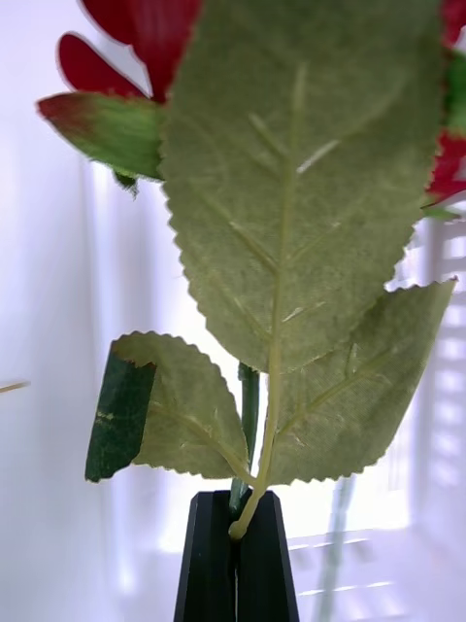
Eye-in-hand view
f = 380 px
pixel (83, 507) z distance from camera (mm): 296
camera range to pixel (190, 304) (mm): 276
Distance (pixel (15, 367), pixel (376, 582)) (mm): 304
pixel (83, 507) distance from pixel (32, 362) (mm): 121
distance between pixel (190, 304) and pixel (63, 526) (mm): 202
